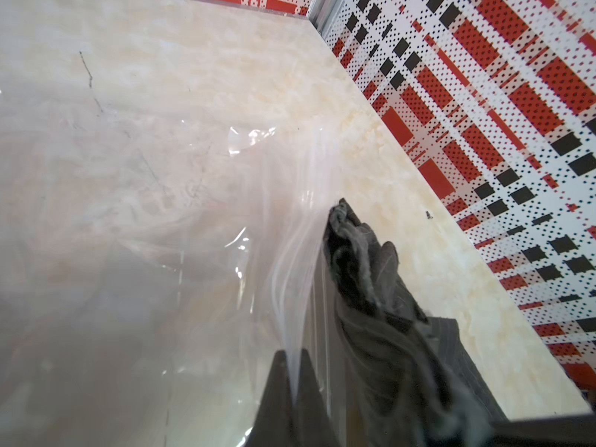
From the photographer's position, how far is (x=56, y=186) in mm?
158

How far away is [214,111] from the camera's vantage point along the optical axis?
0.248 m

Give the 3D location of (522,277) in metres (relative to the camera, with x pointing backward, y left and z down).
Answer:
(-0.407, -0.350, 0.078)

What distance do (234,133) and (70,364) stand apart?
203mm

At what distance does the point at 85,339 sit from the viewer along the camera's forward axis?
0.135 m

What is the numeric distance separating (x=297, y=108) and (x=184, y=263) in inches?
8.88

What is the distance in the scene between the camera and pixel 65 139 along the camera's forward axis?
17.2 cm

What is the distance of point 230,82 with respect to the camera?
0.275 m

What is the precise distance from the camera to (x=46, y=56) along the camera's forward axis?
0.191m

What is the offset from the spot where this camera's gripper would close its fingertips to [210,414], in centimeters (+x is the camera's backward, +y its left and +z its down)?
(-5.1, 4.8, 5.6)

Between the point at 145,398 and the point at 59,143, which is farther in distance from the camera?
the point at 59,143

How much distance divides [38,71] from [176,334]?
0.215 metres

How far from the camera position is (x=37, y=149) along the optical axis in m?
0.161

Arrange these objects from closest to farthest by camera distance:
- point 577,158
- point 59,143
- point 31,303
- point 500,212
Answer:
point 31,303 < point 59,143 < point 577,158 < point 500,212

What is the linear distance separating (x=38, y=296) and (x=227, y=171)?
0.478 feet

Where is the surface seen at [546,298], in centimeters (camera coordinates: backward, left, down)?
(-39.5, -37.5, 10.7)

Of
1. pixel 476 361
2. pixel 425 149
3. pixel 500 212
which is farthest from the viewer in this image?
pixel 425 149

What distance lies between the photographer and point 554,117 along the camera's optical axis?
328 millimetres

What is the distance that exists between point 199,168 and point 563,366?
58.7 cm

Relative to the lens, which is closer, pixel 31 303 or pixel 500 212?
pixel 31 303

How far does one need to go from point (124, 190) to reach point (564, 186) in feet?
1.652

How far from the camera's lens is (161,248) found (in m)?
0.172

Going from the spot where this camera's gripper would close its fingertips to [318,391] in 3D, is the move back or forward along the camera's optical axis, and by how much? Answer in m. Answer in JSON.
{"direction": "back", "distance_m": 0.022}

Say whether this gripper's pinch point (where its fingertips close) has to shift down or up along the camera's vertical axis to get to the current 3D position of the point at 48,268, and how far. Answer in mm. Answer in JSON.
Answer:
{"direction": "up", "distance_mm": 25}

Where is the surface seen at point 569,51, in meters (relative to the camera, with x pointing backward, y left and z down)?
(-0.302, -0.316, -0.189)

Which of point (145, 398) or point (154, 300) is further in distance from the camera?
point (154, 300)

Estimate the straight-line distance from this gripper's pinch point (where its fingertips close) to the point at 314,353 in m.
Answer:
0.055
